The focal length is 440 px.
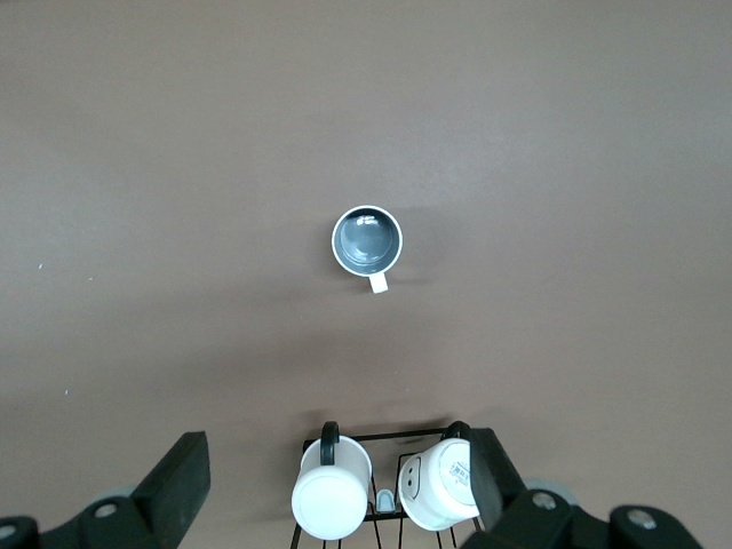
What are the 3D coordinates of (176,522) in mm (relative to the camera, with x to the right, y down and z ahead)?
(-55, 70, 125)

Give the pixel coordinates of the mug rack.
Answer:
(373, 518)

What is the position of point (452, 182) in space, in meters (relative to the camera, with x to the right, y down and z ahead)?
(0.113, -0.127, 0.599)

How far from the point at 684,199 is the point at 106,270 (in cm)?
80.6

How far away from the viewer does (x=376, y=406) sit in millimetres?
644

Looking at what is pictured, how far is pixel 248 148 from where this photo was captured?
593 mm

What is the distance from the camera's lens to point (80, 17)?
570 millimetres

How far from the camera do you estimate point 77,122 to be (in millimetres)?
589

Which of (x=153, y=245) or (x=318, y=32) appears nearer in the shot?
(x=318, y=32)

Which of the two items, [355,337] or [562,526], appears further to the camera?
[355,337]

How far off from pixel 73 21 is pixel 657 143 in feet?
2.580

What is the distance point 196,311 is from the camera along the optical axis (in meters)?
0.625

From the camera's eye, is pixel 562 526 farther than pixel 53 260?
No

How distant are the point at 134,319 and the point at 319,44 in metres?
0.457

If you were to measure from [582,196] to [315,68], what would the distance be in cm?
39.8

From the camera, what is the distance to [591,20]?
22.35 inches

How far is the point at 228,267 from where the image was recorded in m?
0.616

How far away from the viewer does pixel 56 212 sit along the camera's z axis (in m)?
0.606
